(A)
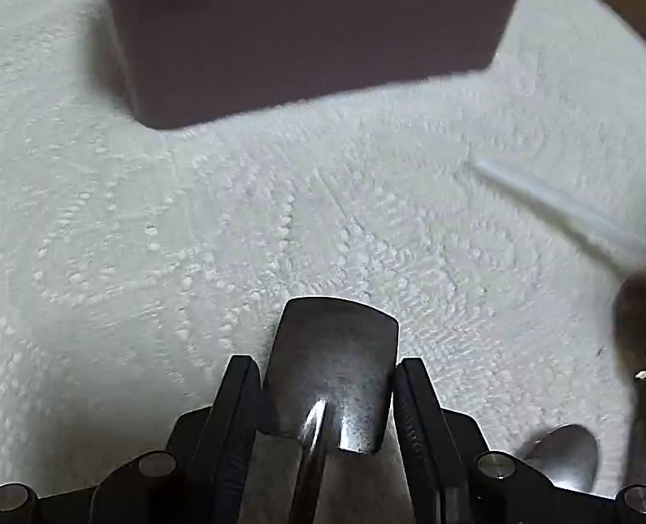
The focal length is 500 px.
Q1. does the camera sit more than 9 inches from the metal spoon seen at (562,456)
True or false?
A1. False

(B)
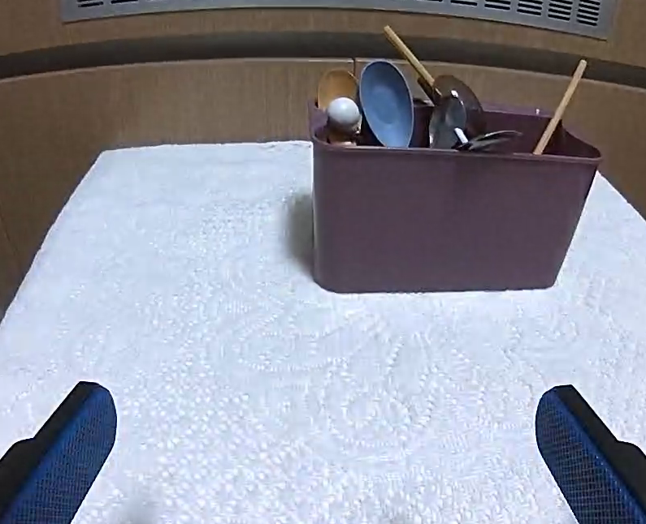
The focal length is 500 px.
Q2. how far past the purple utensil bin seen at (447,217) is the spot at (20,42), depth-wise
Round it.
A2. 5 inches

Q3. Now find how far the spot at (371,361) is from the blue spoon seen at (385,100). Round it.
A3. 7 inches

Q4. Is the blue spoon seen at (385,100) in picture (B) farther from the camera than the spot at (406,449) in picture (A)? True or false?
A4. True

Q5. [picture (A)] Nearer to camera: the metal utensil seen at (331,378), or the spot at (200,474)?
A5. The spot at (200,474)

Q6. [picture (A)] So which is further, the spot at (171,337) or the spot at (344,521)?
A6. The spot at (171,337)

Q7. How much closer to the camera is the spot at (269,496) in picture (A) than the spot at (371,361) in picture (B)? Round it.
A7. 6 inches

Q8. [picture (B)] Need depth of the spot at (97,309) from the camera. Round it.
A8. 12 inches

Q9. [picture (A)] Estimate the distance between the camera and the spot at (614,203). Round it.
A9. 8 inches

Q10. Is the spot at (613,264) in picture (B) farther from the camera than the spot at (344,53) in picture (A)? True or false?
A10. True

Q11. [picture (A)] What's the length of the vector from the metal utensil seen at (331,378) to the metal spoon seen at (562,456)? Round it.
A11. 3 inches

